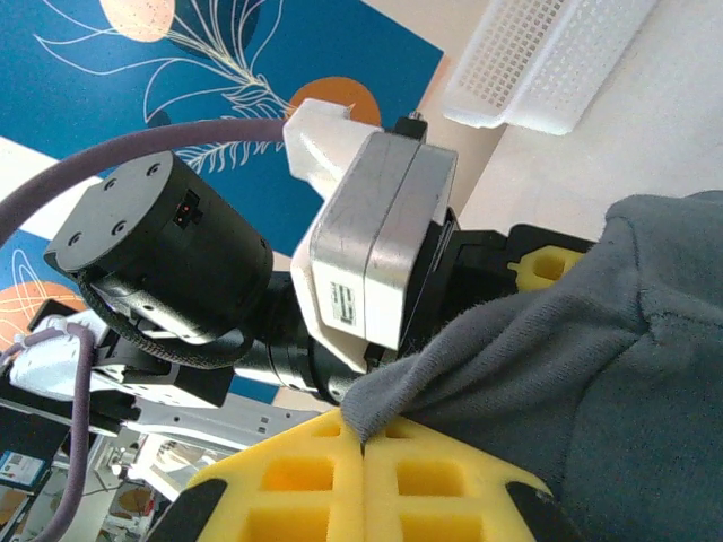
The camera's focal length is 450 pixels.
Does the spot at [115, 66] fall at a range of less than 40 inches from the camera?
yes
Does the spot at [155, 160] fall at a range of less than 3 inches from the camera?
no
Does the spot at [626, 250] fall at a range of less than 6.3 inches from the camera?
yes
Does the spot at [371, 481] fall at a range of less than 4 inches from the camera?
yes
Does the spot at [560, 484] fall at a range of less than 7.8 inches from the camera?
yes
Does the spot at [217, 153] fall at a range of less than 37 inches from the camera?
yes
